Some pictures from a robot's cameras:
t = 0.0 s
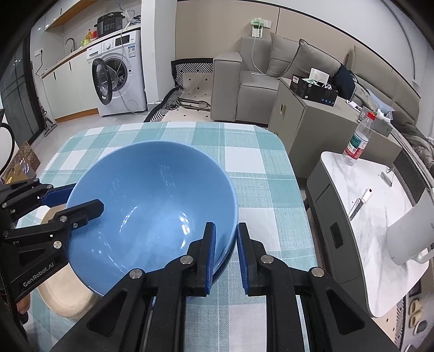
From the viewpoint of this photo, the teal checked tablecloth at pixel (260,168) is 31.9 cm away.
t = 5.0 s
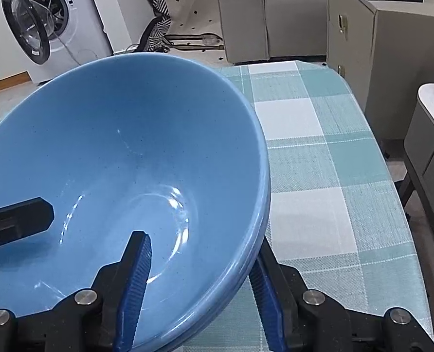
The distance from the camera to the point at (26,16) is 120.5 cm.
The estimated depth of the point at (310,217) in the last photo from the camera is 26.9 cm.
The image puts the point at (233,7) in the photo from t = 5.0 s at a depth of 106.9 cm.
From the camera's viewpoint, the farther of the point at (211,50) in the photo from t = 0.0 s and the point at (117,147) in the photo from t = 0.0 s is the point at (211,50) in the photo from t = 0.0 s.
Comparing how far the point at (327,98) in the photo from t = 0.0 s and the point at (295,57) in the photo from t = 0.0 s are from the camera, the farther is the point at (295,57) in the photo from t = 0.0 s.
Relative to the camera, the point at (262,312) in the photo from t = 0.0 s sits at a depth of 16.1 cm.
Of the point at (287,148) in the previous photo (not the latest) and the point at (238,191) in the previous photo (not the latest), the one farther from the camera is the point at (287,148) in the previous photo (not the latest).
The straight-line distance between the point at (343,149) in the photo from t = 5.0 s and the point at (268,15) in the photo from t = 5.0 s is 98.3 cm.
